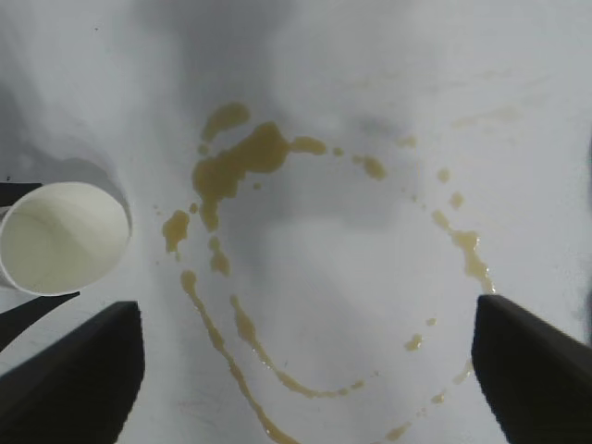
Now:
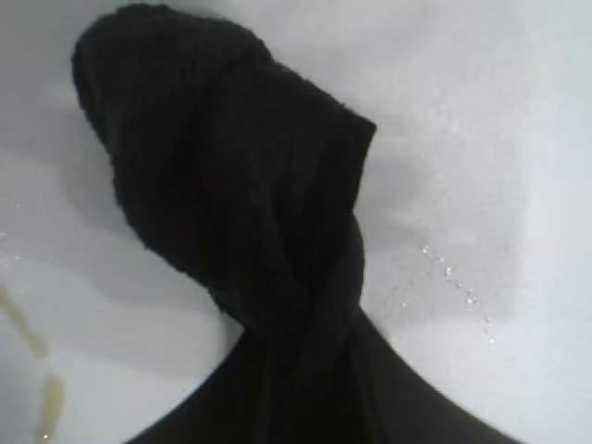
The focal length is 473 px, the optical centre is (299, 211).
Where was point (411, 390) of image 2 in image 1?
on the gripper
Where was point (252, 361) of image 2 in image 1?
on the gripper
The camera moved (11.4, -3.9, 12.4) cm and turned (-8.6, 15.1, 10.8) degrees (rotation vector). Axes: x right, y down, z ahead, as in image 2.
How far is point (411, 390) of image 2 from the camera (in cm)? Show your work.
Same point in image 1: it moves with the camera, so can't triangulate
Depth: about 7.3 cm
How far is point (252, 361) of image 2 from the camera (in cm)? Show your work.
Same point in image 1: it moves with the camera, so can't triangulate
Depth: about 8.7 cm
